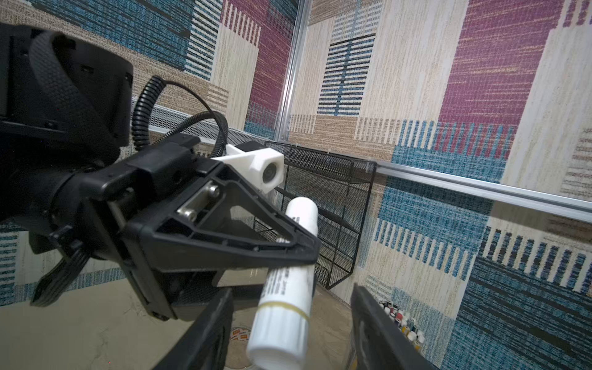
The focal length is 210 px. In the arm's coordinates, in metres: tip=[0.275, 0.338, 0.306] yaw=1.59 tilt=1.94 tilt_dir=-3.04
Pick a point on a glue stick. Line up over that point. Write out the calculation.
Glue stick: at (281, 307)
Where the gripper would land: (290, 301)
Offset right in the picture ≈ -0.004 m
Offset up in the picture ≈ -0.004 m
Picture right, in the arm's axes = (cos(yaw), sin(yaw)) = (cos(1.59), sin(1.59)) = (-0.019, 1.000)
Picture up, in the arm's axes = (-sin(yaw), cos(yaw)) = (-1.000, -0.019)
Move = offset right * picture right + offset up * picture up = -0.004 * (-0.019, 1.000) + (-0.004) * (-1.000, -0.019) = (0.004, -0.004) m
Target = tip + move = (0.275, 0.338) + (0.004, -0.004) = (0.279, 0.334) m
Distance to move = sqrt(0.004^2 + (-0.004)^2) = 0.006 m
Lined up to begin with (within 0.02 m)? 0.006 < 0.02, so yes
